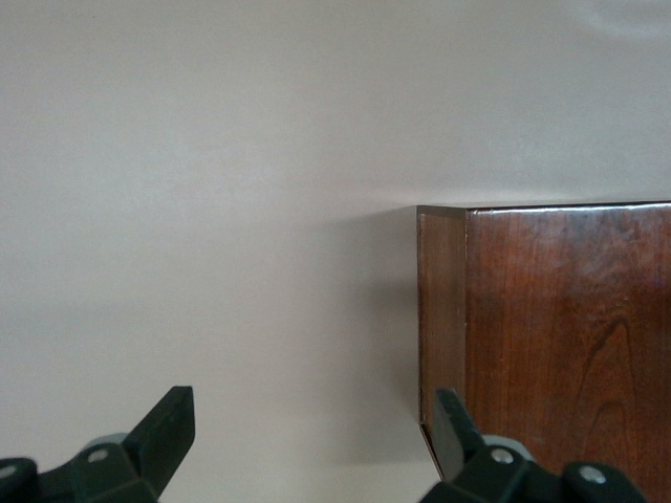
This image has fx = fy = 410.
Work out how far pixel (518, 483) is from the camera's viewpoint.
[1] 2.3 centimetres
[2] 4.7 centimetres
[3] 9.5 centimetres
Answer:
[3]
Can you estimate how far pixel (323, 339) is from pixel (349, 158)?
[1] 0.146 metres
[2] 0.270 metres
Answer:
[2]
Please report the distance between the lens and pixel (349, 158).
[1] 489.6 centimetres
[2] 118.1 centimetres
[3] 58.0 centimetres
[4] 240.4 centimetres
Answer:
[3]
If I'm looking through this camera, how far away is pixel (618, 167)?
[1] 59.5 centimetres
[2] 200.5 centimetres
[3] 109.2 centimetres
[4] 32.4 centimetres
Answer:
[1]
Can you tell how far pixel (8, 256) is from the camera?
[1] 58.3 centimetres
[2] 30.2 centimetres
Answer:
[1]
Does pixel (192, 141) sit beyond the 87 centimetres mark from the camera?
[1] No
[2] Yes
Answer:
[1]
